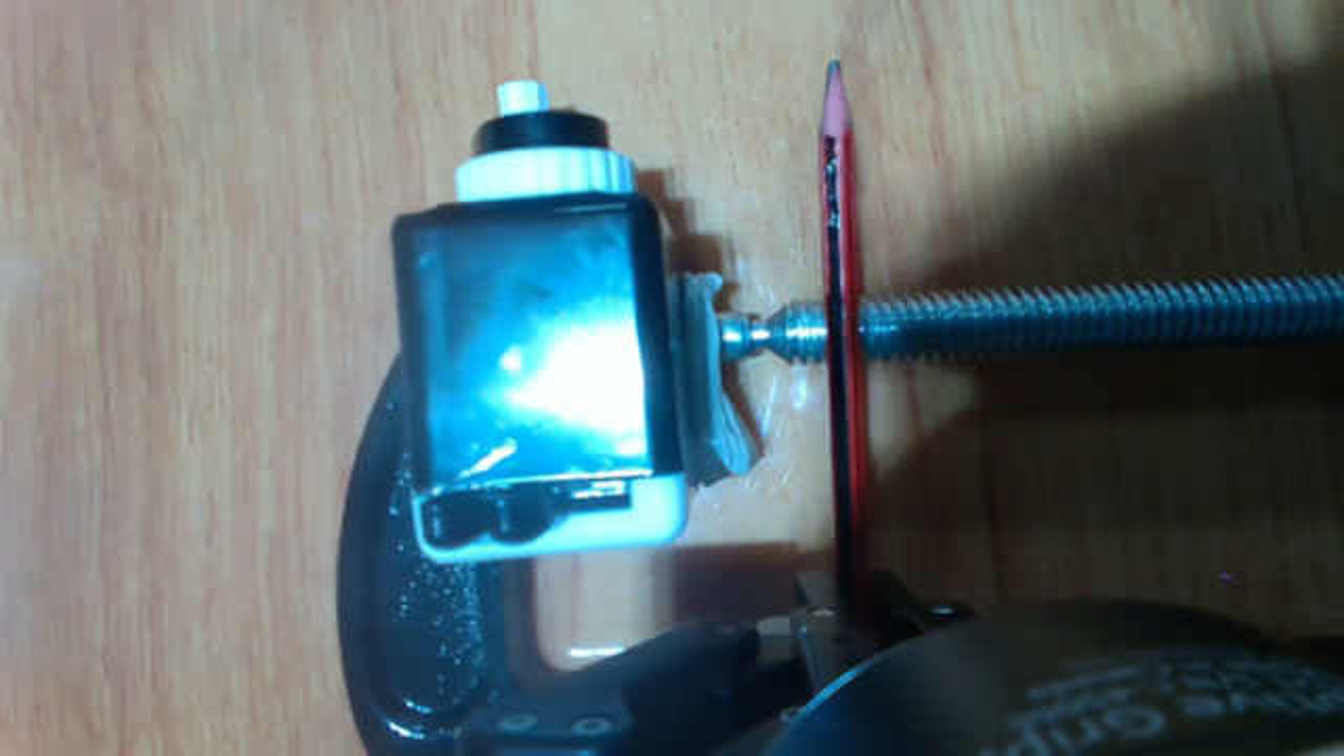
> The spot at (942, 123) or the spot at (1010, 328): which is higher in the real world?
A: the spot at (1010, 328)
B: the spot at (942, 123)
A: the spot at (1010, 328)
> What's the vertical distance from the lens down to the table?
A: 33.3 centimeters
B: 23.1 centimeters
B: 23.1 centimeters
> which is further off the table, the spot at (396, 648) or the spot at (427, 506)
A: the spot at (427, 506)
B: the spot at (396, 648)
A: the spot at (427, 506)
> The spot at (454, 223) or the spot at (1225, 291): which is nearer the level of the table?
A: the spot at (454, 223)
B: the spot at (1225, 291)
B: the spot at (1225, 291)
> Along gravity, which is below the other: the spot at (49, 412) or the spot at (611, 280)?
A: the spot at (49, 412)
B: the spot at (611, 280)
A: the spot at (49, 412)
